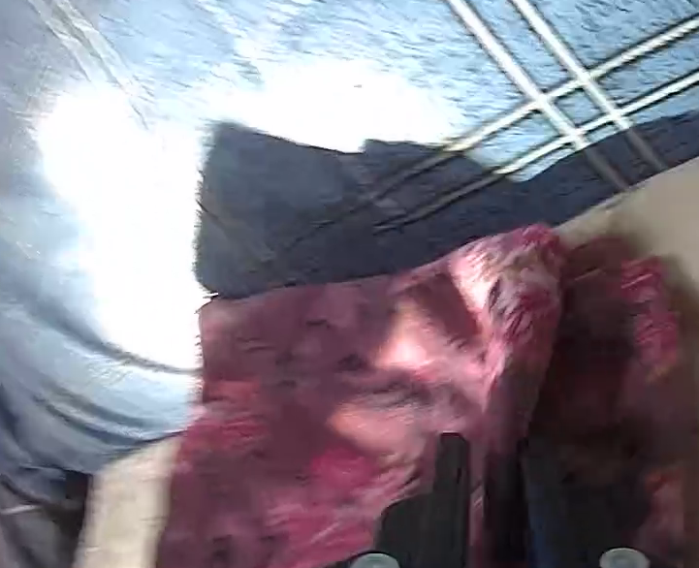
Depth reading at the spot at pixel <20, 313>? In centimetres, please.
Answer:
42.0
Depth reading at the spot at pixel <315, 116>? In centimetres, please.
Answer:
21.4
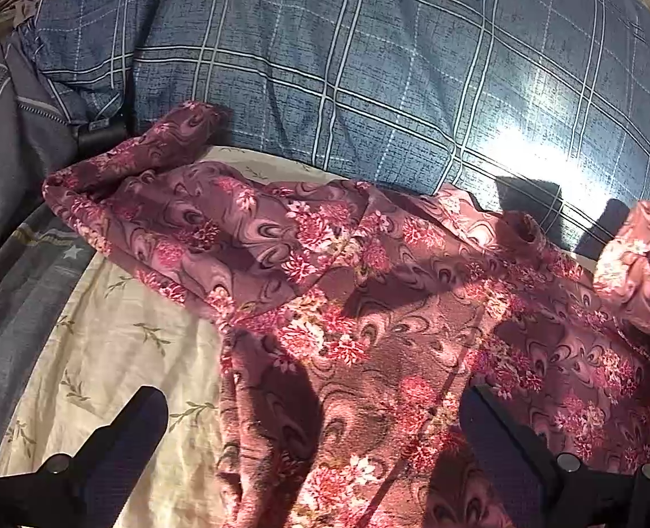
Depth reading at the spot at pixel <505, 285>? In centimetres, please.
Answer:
29.2
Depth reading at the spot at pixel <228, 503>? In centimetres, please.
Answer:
12.5
